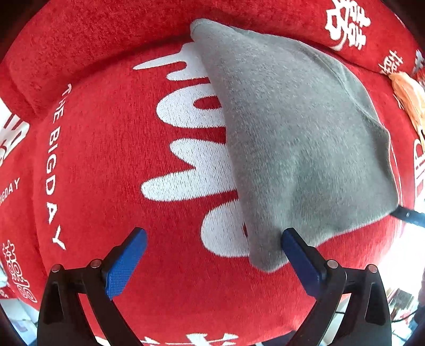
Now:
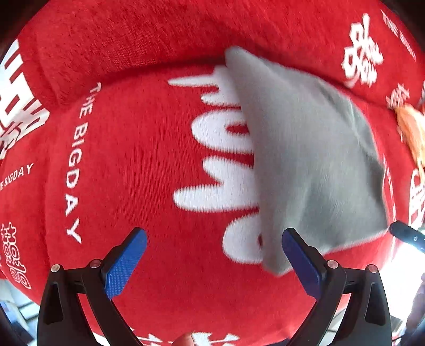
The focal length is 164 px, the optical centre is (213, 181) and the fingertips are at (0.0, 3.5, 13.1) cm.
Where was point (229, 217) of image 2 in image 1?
[204, 206]
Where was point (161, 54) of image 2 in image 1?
[122, 42]
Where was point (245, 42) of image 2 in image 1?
[211, 12]
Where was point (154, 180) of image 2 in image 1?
[121, 175]
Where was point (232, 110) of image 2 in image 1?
[201, 84]
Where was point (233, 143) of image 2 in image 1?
[202, 119]
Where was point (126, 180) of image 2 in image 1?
[95, 178]
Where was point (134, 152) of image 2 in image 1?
[100, 148]
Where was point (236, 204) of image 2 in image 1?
[212, 190]
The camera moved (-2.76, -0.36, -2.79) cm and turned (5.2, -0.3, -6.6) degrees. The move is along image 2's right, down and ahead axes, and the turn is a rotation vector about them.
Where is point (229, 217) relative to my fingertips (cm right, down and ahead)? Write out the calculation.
In image 1: (204, 206)
Lens distortion: small
Without the rotation = (204, 206) rotated by (-5.2, 0.3, 6.6) degrees = (201, 220)
Disparity in x = 201 − 229 = -28 px
Pixels from centre = 201 − 213 = -12 px
Depth = (focal length × move right − pixels from centre × move ahead) ÷ disparity = (164 × (-2.76) − (-12) × (-2.79)) ÷ (-28) = (-452.64 − 33.48) ÷ (-28) = -486.12 ÷ (-28) = 17.4 cm
Right of the camera = (x − centre x) × depth ÷ focal length = (229 − 213) × 17.4 ÷ 164 = 1.7 cm
Down from the camera = (y − centre y) × depth ÷ focal length = (217 − 181) × 17.4 ÷ 164 = 3.8 cm
Offset = (right, down, depth) − fingertips = (1.7, 3.8, 17.4) − (0.0, 3.5, 13.1) = (1.7, 0.3, 4.3) cm
Between the fingers? no
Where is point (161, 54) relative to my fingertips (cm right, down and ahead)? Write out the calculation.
In image 1: (122, 42)
Lens distortion: too large to triangulate
Depth ≈ 19.9 cm
Right of the camera ≈ -8.5 cm
Down from the camera ≈ -20.6 cm
Offset = (right, down, depth) − fingertips = (-8.5, -20.6, 19.9) − (0.0, 3.5, 13.1) = (-8.5, -24.1, 6.8) cm
Between the fingers? no
